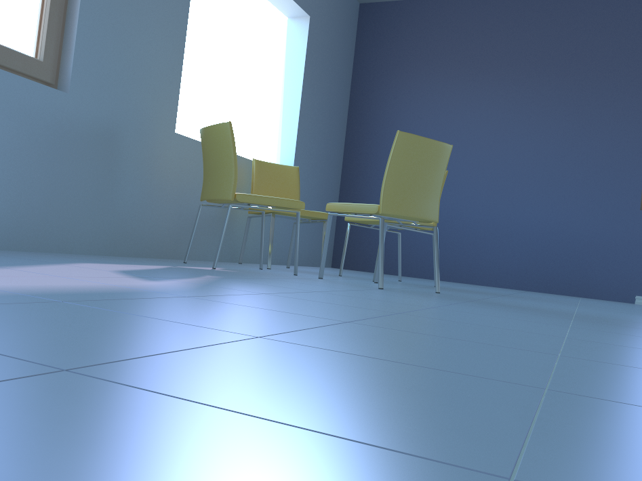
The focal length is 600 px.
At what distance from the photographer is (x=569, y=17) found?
4.87 metres

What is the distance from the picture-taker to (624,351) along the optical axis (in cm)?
120

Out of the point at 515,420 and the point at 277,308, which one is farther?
the point at 277,308

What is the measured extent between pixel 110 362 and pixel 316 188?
4.58 meters

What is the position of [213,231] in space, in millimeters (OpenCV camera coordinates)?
(-679, -58, 3783)

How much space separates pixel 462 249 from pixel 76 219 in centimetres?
330

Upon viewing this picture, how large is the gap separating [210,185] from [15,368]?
251 centimetres

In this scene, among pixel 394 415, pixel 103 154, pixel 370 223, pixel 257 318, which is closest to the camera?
pixel 394 415

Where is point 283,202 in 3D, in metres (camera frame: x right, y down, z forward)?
(-0.19, -0.19, 2.99)

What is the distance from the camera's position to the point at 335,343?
34.8 inches

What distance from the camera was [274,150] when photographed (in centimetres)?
478

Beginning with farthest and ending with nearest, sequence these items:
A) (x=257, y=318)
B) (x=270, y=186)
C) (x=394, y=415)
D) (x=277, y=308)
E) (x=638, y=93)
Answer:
(x=638, y=93)
(x=270, y=186)
(x=277, y=308)
(x=257, y=318)
(x=394, y=415)

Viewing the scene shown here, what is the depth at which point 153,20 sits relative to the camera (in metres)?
3.11

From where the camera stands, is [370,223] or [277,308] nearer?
[277,308]

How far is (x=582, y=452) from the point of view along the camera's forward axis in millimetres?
462

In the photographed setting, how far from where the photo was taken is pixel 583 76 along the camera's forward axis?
189 inches

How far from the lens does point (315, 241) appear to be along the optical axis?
17.1 feet

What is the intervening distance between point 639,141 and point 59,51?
4.10 meters

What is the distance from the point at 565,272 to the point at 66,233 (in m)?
3.72

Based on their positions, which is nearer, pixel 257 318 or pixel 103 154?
pixel 257 318

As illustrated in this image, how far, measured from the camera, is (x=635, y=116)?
15.2 ft

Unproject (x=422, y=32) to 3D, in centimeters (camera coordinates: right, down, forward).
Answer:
(90, -186, 537)

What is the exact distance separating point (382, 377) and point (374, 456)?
0.27 m
